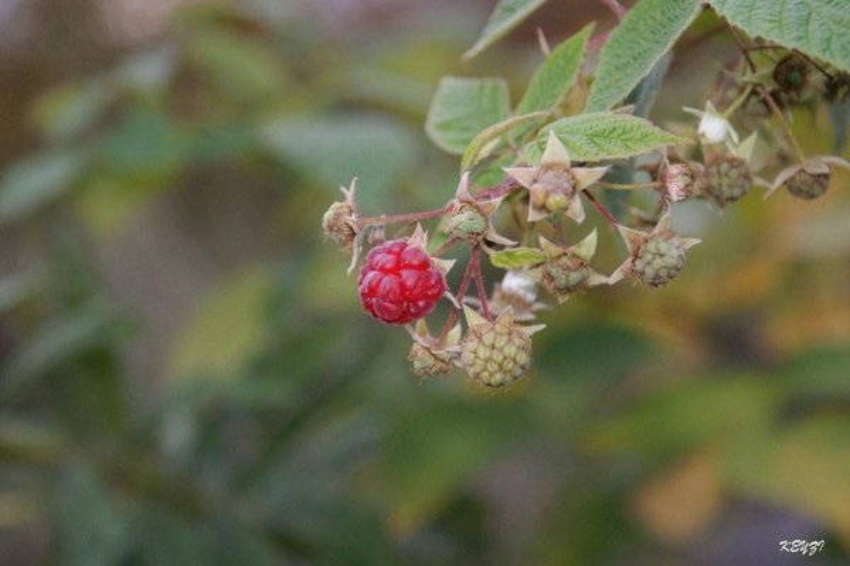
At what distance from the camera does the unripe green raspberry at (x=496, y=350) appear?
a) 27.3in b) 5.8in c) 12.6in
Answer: c
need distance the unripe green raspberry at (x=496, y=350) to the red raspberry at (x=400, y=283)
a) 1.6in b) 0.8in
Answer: b
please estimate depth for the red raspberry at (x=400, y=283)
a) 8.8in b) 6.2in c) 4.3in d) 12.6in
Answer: d
